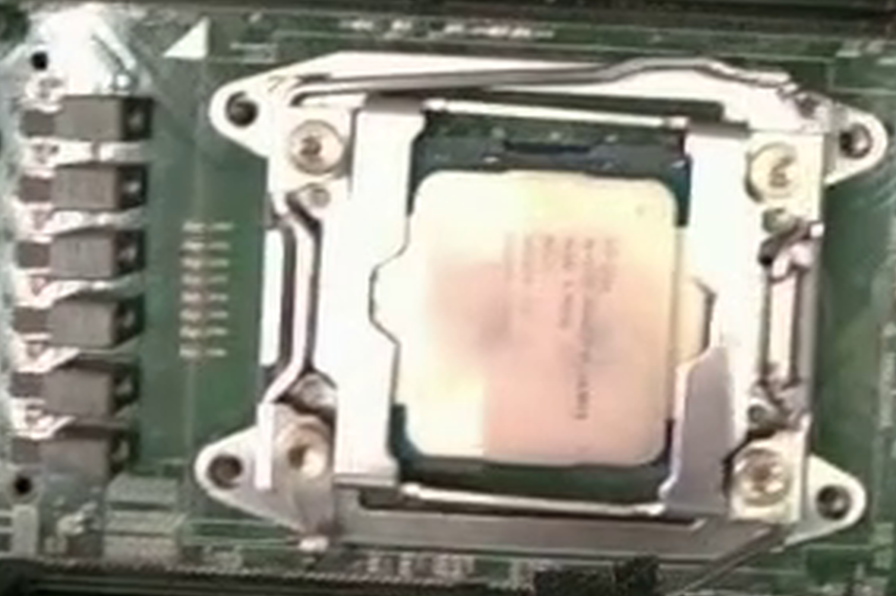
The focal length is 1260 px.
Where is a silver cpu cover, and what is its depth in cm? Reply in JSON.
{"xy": [503, 323], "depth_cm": 18.5}
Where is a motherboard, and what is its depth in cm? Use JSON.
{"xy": [178, 190], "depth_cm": 19.2}
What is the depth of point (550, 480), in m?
0.19
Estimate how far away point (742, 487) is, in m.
0.19
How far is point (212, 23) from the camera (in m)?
0.19
